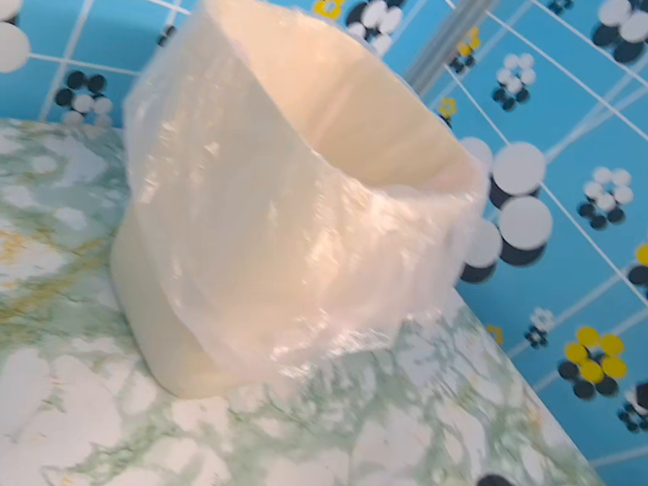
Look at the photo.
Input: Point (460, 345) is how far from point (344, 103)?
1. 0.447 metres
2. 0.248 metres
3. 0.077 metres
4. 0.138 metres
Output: 1.
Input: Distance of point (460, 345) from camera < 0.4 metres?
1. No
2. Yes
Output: 1.
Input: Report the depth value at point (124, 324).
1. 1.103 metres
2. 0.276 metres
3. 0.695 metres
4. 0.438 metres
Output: 4.
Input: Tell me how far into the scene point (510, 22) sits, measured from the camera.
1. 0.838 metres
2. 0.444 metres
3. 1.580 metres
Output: 1.
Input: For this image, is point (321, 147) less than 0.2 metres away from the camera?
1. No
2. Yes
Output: 1.
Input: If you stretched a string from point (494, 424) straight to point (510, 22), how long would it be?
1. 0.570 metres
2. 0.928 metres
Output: 1.
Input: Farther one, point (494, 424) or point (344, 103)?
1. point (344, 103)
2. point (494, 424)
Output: 2.
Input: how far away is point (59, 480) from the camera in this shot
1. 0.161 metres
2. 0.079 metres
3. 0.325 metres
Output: 3.
